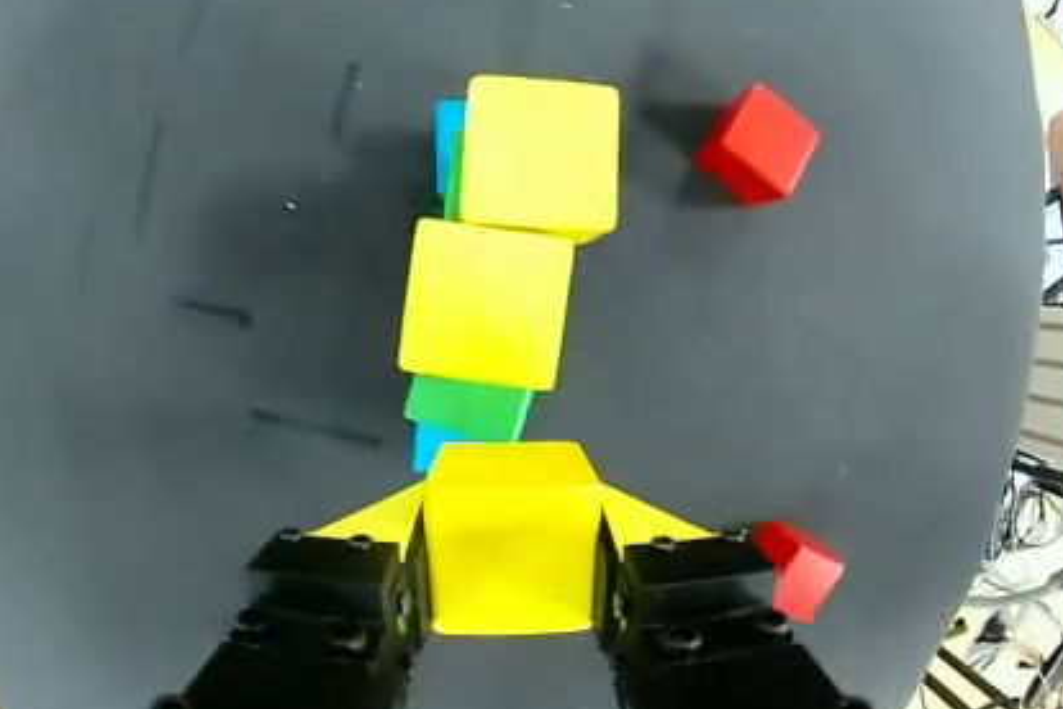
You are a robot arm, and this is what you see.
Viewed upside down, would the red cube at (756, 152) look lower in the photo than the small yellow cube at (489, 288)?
Yes.
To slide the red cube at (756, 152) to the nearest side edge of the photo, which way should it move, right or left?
Right.
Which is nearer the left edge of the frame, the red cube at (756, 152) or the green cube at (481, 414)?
The green cube.
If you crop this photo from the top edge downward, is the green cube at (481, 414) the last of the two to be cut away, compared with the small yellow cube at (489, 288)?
Yes.
